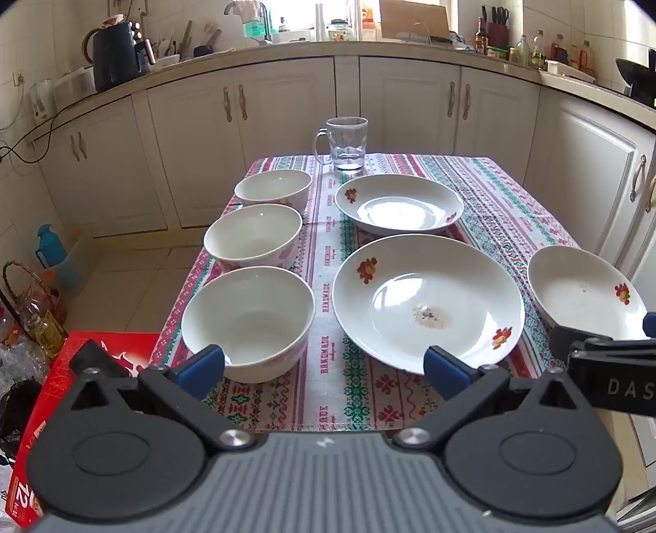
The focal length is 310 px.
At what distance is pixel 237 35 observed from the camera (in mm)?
1117

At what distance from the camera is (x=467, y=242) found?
367 millimetres

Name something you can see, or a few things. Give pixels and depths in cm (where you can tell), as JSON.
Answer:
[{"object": "glass mug", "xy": [347, 144]}, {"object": "desk", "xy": [513, 193], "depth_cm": 47.8}, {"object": "big plate", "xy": [429, 304], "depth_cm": 28.8}]

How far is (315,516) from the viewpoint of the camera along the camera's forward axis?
0.039 meters

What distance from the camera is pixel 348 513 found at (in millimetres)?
39

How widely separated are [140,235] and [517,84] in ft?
5.973

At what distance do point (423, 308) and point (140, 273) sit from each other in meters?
1.355

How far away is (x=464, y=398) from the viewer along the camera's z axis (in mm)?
72

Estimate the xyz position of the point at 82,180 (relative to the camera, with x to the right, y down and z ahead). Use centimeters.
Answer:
(-120.7, -47.9, 110.5)

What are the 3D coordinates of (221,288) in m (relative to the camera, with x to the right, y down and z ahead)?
(-0.093, 0.010, 0.264)

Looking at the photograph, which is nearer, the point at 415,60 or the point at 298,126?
the point at 415,60

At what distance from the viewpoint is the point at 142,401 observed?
7.7 centimetres

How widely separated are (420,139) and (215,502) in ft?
3.970

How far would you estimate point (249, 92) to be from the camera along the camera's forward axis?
934 millimetres

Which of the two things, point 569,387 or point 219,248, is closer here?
point 569,387

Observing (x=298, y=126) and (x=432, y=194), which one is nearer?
(x=432, y=194)

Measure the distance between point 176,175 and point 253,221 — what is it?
1018mm

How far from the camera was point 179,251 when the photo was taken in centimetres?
135.6
